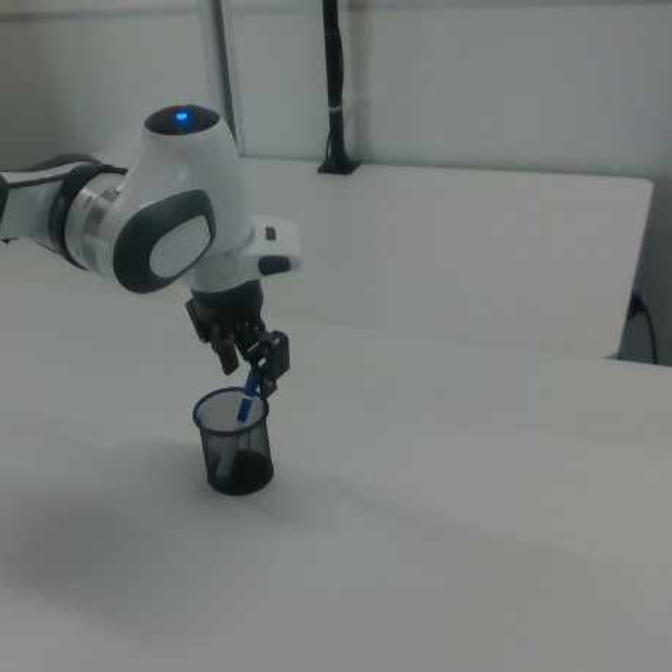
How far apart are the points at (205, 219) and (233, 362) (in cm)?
29.2
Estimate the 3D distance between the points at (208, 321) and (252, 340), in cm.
5.3
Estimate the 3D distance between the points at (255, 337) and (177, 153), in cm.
24.4
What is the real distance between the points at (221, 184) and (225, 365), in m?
0.29
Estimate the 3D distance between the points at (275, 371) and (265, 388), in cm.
5.3
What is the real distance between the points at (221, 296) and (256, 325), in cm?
6.6
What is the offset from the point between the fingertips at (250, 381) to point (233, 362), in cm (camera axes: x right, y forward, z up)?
-2.1, 1.4, 2.2
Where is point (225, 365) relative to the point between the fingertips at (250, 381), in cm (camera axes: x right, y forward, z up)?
-2.9, 0.6, 1.9
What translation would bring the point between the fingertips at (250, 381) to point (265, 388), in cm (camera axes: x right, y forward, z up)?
1.5, -3.6, -0.7
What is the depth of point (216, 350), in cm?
104.3
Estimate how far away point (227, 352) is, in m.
1.05
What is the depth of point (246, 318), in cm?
94.4
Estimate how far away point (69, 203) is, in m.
0.82
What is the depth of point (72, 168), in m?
0.85
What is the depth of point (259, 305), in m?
0.95
